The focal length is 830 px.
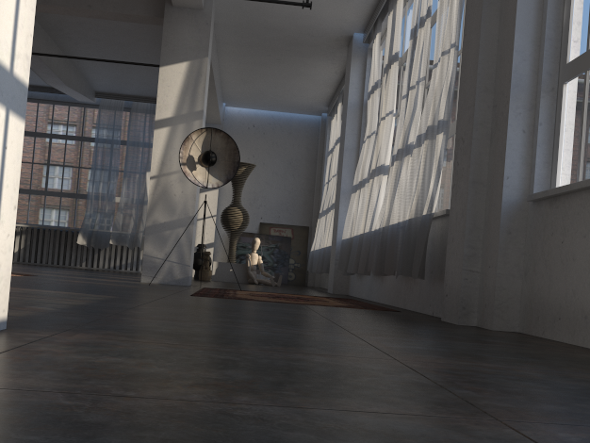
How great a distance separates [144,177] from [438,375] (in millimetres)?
17249

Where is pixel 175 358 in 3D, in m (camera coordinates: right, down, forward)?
(-0.32, 0.37, 2.26)

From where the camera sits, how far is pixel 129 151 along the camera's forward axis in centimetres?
1911

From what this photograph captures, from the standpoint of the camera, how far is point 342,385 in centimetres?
197

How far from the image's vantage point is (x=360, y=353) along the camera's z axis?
9.28 ft

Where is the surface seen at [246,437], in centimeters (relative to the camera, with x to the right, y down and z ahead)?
(-7, 33, 126)

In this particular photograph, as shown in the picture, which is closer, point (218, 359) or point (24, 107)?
point (218, 359)

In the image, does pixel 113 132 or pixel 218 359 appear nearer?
pixel 218 359

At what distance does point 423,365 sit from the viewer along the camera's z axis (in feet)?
8.53

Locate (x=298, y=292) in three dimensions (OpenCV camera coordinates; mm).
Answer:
(48, 987, 11544)

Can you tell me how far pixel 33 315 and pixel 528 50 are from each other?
11.5 feet

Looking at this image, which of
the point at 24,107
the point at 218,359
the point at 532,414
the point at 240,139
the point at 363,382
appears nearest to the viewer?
the point at 532,414

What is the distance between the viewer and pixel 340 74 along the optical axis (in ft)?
50.6

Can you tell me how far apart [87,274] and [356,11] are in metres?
5.40

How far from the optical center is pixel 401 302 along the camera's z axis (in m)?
8.26

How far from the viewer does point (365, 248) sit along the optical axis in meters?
9.68

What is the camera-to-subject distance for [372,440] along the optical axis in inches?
51.6

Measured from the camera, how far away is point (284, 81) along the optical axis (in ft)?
53.8

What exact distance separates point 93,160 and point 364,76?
847cm

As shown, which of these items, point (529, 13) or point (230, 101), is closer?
point (529, 13)

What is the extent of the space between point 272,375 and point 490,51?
4180 millimetres

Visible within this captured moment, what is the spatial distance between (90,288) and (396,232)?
9.49 ft

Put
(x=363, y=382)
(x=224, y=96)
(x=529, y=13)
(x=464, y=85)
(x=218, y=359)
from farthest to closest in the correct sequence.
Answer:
(x=224, y=96) → (x=464, y=85) → (x=529, y=13) → (x=218, y=359) → (x=363, y=382)
